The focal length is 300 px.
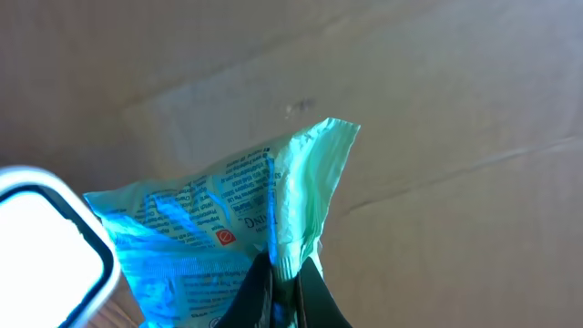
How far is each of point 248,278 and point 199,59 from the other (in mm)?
169

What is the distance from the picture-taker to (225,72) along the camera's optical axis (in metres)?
0.205

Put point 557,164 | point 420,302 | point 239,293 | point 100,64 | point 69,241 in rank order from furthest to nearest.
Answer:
1. point 420,302
2. point 557,164
3. point 100,64
4. point 69,241
5. point 239,293

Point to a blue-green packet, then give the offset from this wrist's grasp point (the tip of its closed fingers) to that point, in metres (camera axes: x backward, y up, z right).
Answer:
(201, 229), offset (-0.011, 0.011, -0.031)

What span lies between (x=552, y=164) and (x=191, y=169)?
11.91 inches

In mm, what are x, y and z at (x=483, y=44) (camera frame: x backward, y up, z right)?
(-210, 85, 139)

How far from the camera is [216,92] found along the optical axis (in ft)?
0.690

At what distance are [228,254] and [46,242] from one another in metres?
0.106

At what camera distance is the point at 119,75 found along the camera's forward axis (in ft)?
0.668

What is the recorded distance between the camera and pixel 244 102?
214 mm

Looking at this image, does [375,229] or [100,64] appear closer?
[100,64]

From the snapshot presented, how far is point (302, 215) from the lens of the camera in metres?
0.093

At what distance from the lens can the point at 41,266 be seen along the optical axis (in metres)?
0.142

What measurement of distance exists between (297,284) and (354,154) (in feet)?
0.543

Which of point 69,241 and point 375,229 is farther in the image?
point 375,229

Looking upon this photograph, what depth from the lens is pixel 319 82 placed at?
0.692ft

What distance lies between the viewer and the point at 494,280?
0.965 ft

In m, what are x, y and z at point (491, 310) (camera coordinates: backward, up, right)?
(-0.309, -0.156, 0.214)
